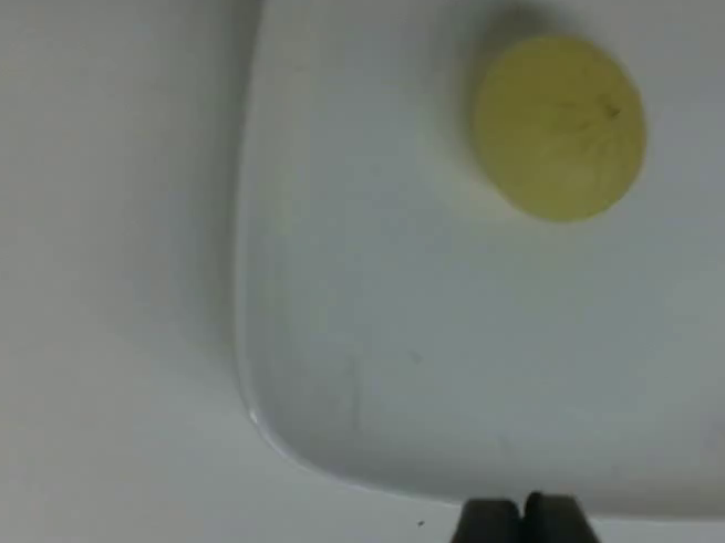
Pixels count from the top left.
Along the viewing direction, how far away is the spot at pixel (482, 166) in centimetres? Answer in a sentence. I'd say 29.3 centimeters.
depth from camera for the spot at pixel (602, 239)
(Unit: centimetres) Tell me briefly. About 31.6 centimeters from the camera.
Find the real distance, not the image one, between the spot at pixel (370, 323) and the spot at pixel (704, 62). (Unit: centimetres) Tell me briefly. Roughly 15.6 centimeters in a straight line.
If you measured straight from the spot at pixel (602, 239) to the spot at pixel (482, 166) with a ruler, what would you get in centimetres? Answer in a sentence. That's roughly 5.2 centimeters.
